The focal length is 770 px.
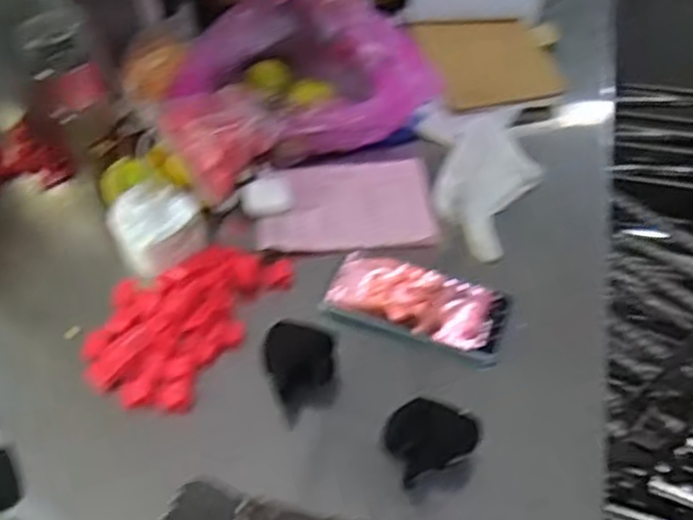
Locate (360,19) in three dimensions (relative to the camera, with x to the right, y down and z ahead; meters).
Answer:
(0.015, -0.261, 0.834)

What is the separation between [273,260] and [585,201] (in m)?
0.32

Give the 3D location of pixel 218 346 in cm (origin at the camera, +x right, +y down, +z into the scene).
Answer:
(-11.3, 7.6, 67.9)

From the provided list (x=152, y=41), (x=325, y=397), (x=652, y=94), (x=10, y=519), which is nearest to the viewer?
(x=10, y=519)

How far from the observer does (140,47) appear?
0.85 meters

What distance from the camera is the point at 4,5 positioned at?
2.515 feet

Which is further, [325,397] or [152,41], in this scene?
[152,41]

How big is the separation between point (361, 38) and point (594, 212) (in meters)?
0.30

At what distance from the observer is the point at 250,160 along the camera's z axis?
0.81m

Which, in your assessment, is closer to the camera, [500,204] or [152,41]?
[500,204]

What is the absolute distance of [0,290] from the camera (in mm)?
821

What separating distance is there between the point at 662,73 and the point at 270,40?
80.1 centimetres

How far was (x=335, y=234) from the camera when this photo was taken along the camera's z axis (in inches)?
30.44

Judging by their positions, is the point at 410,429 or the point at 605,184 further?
the point at 605,184

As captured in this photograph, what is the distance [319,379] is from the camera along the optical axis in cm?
65.2

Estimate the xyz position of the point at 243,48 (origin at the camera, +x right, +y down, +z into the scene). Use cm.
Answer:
(-12.6, -25.8, 92.9)

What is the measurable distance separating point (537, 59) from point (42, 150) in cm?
59.0

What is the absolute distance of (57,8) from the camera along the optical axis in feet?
2.44

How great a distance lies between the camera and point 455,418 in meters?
0.60

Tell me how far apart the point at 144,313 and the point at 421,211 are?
29.0cm

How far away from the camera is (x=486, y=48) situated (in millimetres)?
930

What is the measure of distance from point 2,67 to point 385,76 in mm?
470

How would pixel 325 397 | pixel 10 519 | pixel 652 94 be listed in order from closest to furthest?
pixel 10 519
pixel 325 397
pixel 652 94
